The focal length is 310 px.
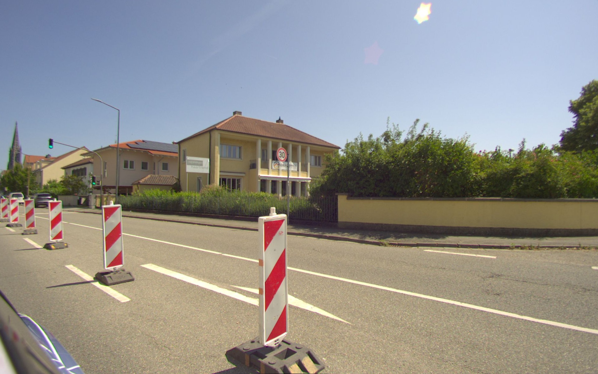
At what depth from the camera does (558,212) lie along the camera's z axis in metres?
9.52

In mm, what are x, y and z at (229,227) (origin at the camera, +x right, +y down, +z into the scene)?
(-2812, 1722, 13452)

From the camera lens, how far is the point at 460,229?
9.95 m

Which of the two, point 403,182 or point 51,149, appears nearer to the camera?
point 403,182

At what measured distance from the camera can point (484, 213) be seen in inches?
386

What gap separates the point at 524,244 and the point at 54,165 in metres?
80.0

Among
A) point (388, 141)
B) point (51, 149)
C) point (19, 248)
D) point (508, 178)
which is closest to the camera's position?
point (19, 248)

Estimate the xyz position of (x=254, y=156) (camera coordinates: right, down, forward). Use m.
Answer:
(-3.90, -2.84, 30.62)

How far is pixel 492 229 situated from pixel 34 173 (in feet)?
289

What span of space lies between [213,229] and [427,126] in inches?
367

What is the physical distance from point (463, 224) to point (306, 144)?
23.5 metres

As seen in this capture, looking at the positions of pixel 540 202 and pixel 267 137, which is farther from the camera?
pixel 267 137

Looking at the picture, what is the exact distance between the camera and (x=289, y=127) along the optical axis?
1434 inches

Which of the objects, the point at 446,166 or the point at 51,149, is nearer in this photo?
the point at 446,166

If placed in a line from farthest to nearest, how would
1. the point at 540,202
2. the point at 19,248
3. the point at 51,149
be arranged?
1. the point at 51,149
2. the point at 540,202
3. the point at 19,248

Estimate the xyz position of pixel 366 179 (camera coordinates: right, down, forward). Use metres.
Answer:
(2.66, -0.24, 11.50)

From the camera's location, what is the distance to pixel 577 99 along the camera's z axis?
27744mm

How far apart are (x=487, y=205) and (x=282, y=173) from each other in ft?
73.0

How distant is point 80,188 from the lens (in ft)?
140

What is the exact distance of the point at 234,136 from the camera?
27523 mm

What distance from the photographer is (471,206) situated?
9920 mm

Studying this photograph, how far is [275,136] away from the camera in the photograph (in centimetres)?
3063

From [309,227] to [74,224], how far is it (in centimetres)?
1244
